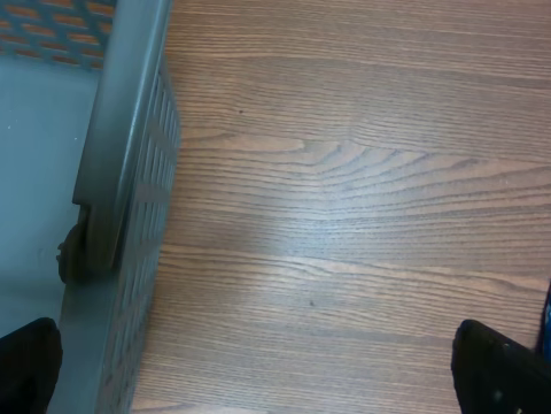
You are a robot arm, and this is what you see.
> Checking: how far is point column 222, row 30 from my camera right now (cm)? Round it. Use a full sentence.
The distance from the camera to point column 222, row 30 is 40cm.
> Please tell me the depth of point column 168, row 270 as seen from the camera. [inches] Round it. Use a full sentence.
The range from the camera to point column 168, row 270 is 15in.
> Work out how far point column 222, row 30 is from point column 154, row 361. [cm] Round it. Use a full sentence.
The segment joining point column 222, row 30 and point column 154, row 361 has a length of 36cm.
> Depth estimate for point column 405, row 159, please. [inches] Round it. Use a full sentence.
The camera is separated from point column 405, row 159 by 16in.
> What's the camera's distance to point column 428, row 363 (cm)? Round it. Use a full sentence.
From where the picture was taken, point column 428, row 363 is about 40cm away.
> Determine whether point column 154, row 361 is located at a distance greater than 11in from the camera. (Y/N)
Y.
